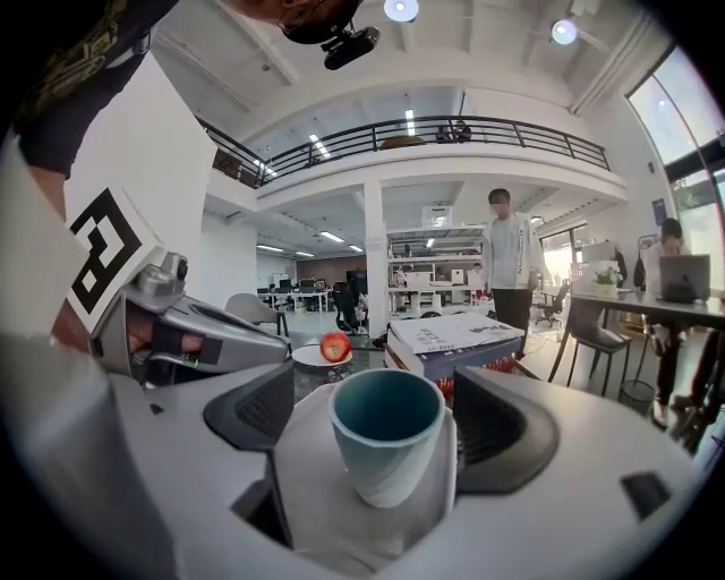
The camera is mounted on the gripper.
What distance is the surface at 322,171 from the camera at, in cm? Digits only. 242
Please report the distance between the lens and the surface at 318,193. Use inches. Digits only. 100
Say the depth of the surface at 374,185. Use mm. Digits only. 2303
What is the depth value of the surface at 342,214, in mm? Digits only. 4076
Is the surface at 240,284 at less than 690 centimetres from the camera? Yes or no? Yes.
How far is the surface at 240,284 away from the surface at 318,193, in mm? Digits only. 3233
